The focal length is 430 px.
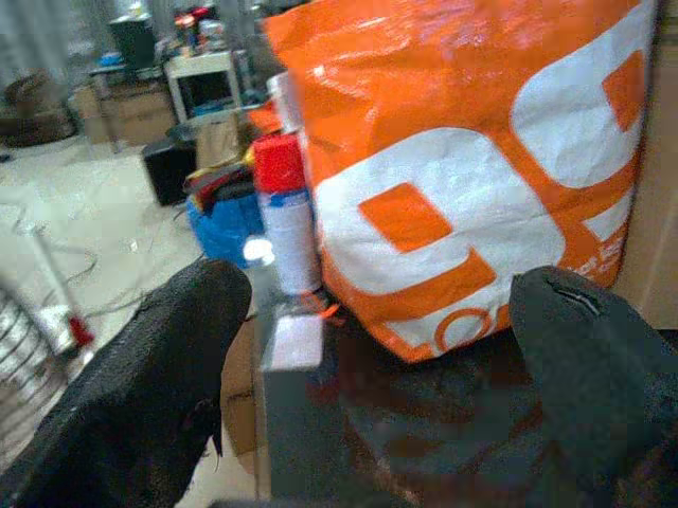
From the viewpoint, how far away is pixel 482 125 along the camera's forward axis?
32.0 cm

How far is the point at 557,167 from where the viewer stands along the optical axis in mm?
343

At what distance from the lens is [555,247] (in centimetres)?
38.1

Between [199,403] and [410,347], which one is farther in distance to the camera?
[410,347]

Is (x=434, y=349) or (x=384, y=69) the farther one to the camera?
(x=434, y=349)

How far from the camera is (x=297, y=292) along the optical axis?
1.746 feet

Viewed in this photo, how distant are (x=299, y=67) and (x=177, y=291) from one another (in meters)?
0.30

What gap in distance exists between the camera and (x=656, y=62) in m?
0.35

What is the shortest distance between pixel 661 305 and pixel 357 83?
35.2 centimetres

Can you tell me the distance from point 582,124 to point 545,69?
57 millimetres

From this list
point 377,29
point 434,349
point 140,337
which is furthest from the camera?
point 434,349

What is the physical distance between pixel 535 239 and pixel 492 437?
16.8cm

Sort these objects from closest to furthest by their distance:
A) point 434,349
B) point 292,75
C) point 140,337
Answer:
point 140,337 < point 292,75 < point 434,349

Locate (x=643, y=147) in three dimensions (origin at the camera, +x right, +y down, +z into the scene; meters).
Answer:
(0.265, -0.094, 0.377)

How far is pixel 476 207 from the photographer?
347 millimetres

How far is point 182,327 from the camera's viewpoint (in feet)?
0.24

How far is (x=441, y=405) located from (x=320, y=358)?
128mm

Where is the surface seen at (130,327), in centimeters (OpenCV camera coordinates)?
(-3.5, 1.2, 7.1)

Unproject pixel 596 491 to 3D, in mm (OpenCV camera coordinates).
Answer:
(42, 39, 70)

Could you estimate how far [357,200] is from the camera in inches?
13.91

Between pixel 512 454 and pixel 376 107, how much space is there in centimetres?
28.3

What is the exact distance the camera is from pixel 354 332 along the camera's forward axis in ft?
1.52
